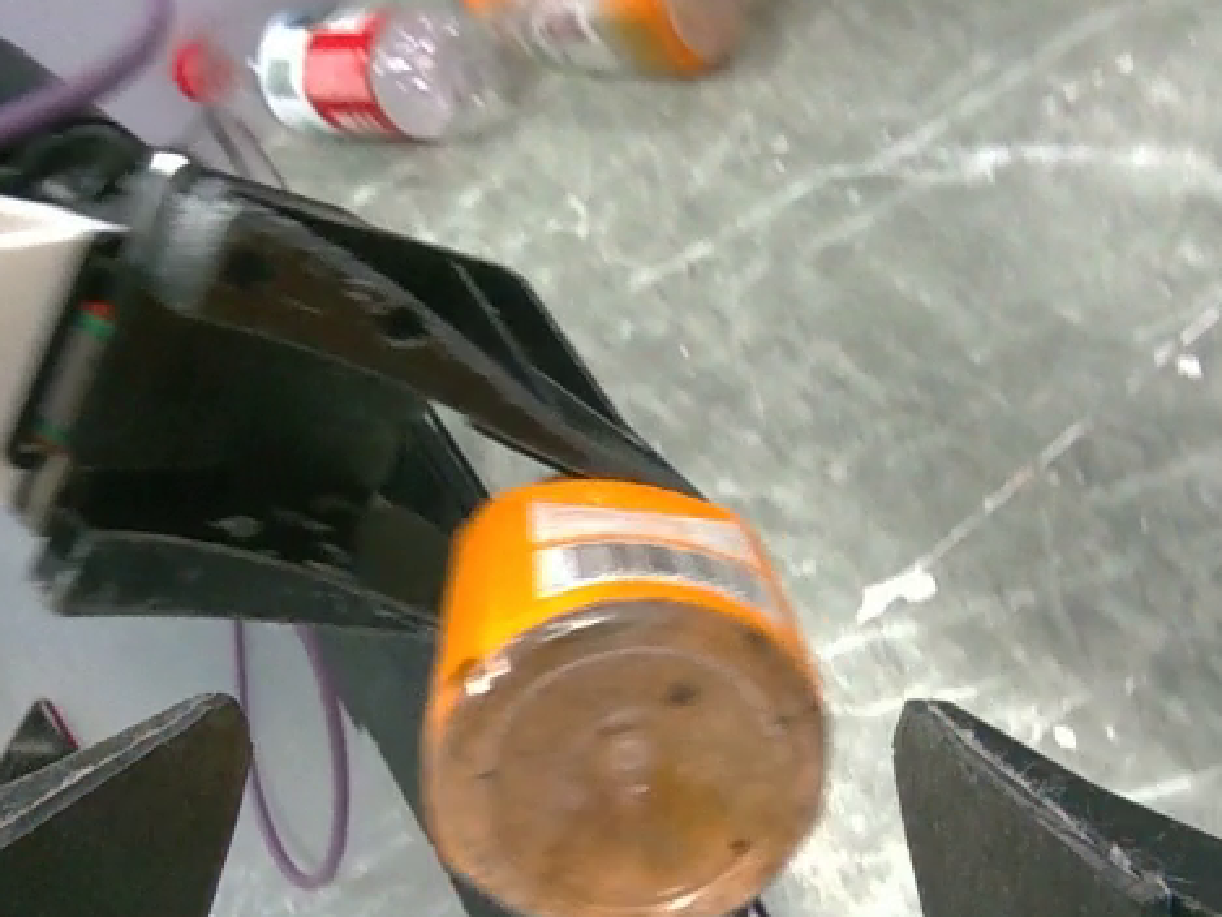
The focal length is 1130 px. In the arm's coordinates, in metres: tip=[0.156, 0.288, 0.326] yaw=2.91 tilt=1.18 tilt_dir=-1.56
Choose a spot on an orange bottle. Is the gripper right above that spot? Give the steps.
Orange bottle: pixel (621, 790)
Where the gripper would land: (668, 736)
Gap right in the image ~ -0.010 m
Gap up in the image ~ -0.007 m
Image right, in the arm's axes = (cos(yaw), sin(yaw)) = (cos(2.91), sin(2.91)) = (-0.973, 0.230)
Image up, in the arm's axes = (-sin(yaw), cos(yaw)) = (-0.230, -0.973)
Move = gap right * image right + gap up * image up = -0.010 * (-0.973, 0.230) + (-0.007) * (-0.230, -0.973) = (0.011, 0.005) m
Target = tip + move = (0.156, 0.288) + (0.011, 0.005) = (0.167, 0.293) m
Distance to move = sqrt(0.011**2 + 0.005**2) = 0.012 m
Lined up (within 0.02 m)? 0.012 < 0.02, so yes
